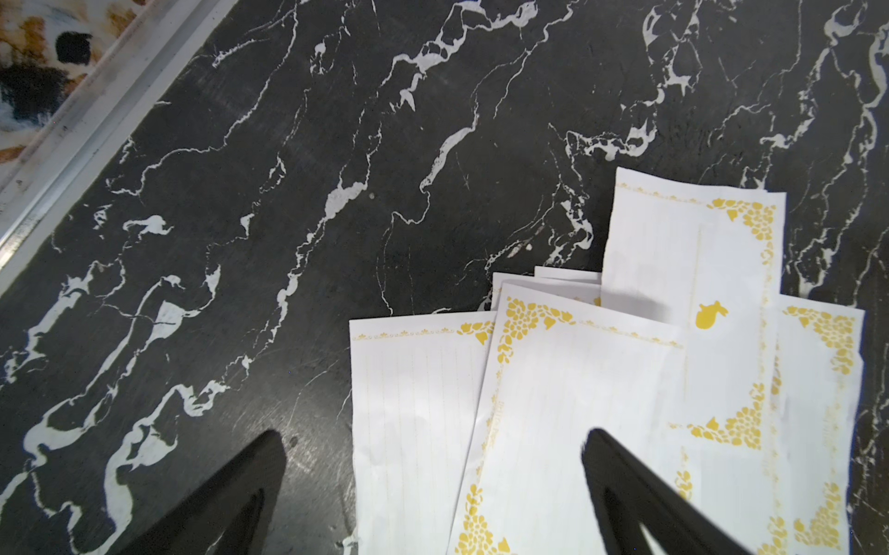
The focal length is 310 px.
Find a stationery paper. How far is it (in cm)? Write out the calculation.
Location: (418, 357)
Opposite edges: (353, 436), (471, 433)
Span in the image = sqrt((471 - 353)^2 + (436 - 433)^2) = 118 px
Actual span: about 6.5 cm
Distance from the camera = focal length * actual span / span in the image = 310 * 6.5 / 118 = 17.1 cm
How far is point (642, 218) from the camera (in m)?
0.18
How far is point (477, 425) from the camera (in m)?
0.17
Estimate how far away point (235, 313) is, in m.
0.17
